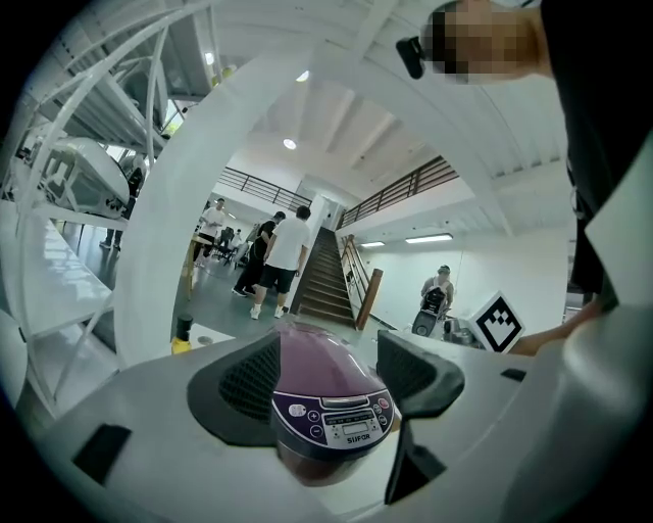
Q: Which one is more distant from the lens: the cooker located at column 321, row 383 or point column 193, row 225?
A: point column 193, row 225
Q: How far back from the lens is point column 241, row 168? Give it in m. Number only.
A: 5.59
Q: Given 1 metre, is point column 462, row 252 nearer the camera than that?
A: no
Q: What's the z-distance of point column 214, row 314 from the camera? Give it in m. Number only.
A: 1.54
